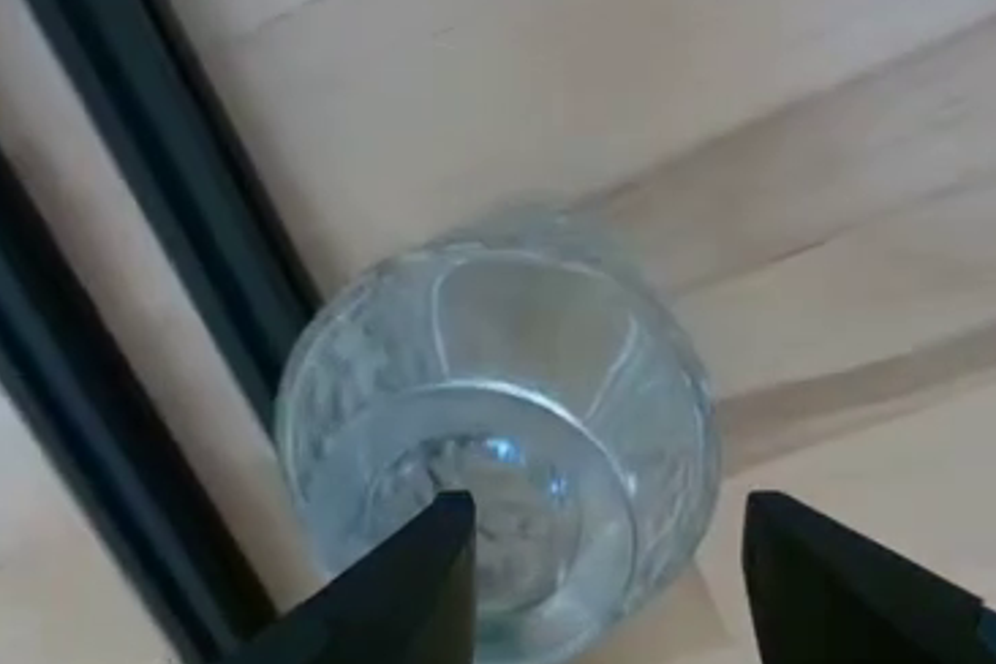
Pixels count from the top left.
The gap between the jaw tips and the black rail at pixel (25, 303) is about 16.2 cm.
